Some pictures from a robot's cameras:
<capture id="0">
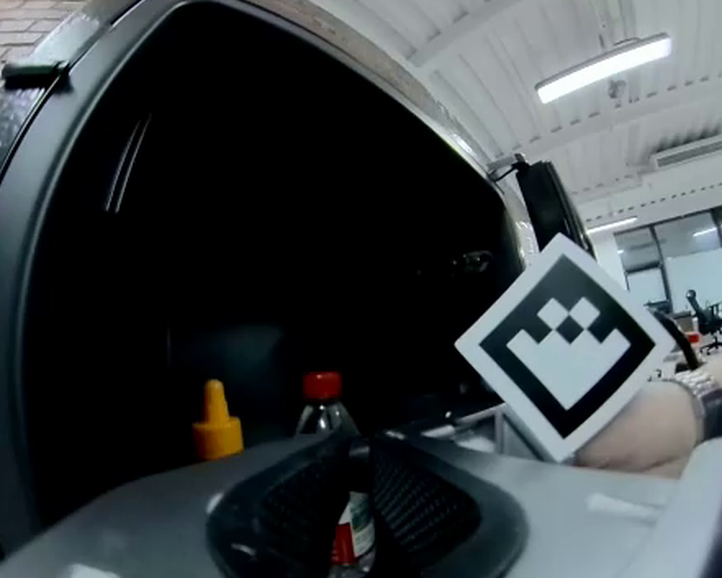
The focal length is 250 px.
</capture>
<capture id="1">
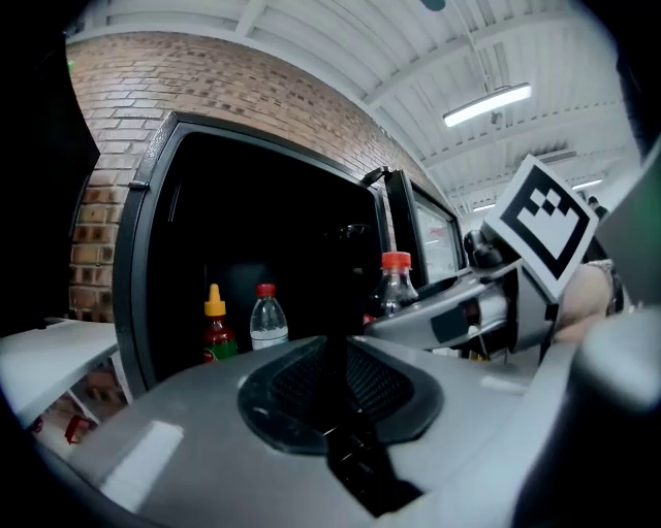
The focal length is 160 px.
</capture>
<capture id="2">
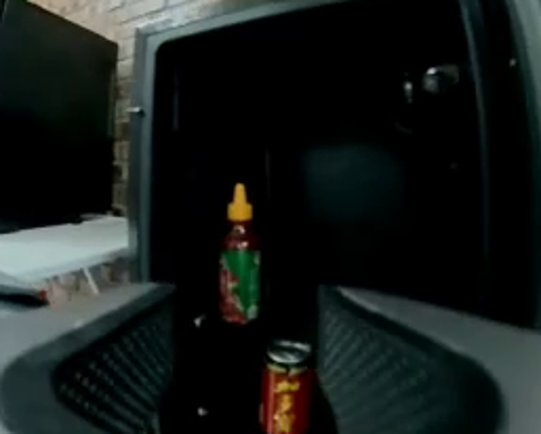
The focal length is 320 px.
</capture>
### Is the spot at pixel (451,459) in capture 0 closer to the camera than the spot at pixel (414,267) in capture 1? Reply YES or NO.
YES.

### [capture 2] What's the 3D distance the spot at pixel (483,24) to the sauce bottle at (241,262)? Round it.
0.36 meters.

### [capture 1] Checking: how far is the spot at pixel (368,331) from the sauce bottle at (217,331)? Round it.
0.21 meters.

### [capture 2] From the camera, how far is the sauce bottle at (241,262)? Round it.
0.41 meters.

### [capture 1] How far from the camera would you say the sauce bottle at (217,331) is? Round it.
0.18 meters.

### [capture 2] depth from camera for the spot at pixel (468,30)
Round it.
0.20 meters.

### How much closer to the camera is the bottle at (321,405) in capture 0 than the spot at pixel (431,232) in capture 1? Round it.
0.18 meters.

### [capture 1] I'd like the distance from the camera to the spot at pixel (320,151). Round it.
0.74 meters.

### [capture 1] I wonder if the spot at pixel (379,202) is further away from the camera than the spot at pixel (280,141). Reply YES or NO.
YES.

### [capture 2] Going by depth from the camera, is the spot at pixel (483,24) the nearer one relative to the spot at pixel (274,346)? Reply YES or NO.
YES.

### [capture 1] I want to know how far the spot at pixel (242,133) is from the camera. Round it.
0.14 meters.

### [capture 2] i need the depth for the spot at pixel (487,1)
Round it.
0.17 meters.

